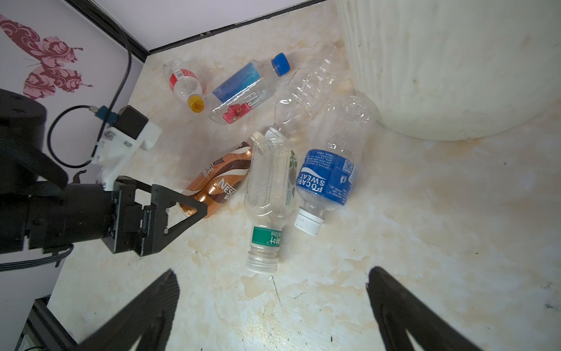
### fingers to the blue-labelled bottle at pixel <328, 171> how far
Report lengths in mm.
Around 148 mm.

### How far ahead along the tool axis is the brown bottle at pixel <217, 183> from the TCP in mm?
Around 195 mm.

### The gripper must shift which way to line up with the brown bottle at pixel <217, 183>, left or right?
Left.

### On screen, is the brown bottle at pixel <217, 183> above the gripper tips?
Yes.

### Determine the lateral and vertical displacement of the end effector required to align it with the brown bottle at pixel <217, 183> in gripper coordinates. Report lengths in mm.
Left: 88 mm, then down: 64 mm.

